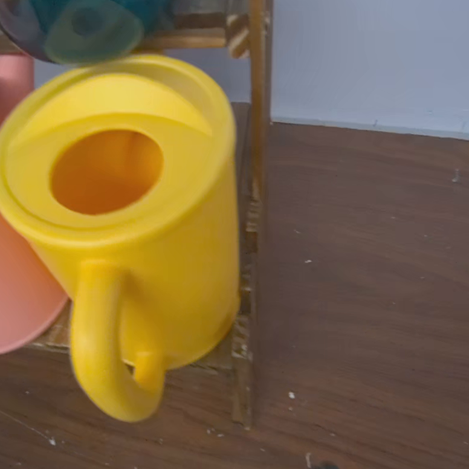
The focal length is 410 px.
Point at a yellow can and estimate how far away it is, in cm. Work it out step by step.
Location: (112, 153)
Edge pixels: (73, 70), (205, 353)
Size in pixels = √((205 - 73)² + (353 - 70)²) = 312 px
True size ≈ 13.6 cm
Distance from the camera = focal length · true size / size in pixels = 410 · 13.6 / 312 = 17.9 cm
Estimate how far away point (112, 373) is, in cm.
13.2
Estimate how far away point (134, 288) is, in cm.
15.0
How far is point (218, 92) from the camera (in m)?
0.154
